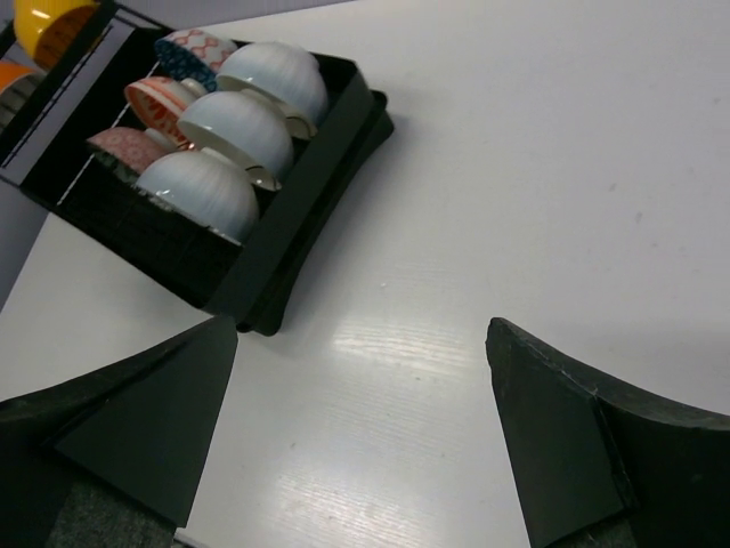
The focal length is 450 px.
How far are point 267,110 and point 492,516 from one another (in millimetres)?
402

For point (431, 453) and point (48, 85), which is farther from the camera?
point (48, 85)

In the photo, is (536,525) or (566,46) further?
(566,46)

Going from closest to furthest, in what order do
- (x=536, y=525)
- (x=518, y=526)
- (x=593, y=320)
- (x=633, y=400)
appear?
(x=633, y=400) → (x=536, y=525) → (x=518, y=526) → (x=593, y=320)

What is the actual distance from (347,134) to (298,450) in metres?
0.316

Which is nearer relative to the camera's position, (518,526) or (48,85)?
(518,526)

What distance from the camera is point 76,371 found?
0.571m

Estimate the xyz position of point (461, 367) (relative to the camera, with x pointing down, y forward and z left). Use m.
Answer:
(0.085, 0.400, -0.078)

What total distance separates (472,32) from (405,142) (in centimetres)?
16.5

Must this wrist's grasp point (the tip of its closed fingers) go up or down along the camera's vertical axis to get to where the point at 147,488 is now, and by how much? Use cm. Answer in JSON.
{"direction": "down", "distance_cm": 2.7}

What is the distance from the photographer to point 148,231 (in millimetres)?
566

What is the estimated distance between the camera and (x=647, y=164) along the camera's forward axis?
0.404m

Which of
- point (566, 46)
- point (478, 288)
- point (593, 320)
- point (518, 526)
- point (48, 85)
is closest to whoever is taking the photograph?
point (518, 526)

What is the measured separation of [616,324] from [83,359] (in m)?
0.617

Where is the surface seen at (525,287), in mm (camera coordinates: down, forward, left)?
(14, 405, -137)

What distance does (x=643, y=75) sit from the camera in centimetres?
43.7

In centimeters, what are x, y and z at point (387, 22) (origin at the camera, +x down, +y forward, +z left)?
(-33.5, 59.9, -1.8)

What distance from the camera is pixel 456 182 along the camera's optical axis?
1.541ft

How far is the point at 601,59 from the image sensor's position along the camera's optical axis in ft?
1.511

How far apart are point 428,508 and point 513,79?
1.442 feet

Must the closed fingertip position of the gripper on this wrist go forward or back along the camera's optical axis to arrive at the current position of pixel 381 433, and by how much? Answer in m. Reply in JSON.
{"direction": "forward", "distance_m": 0.255}

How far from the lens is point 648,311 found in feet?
1.187

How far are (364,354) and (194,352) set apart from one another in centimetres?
32.8

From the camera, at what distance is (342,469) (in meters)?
0.405

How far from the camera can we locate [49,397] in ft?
0.263

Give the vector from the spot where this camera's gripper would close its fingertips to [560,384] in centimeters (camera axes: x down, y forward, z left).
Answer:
(0.4, -6.0, -4.3)

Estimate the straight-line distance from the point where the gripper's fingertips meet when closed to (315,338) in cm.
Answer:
32.3
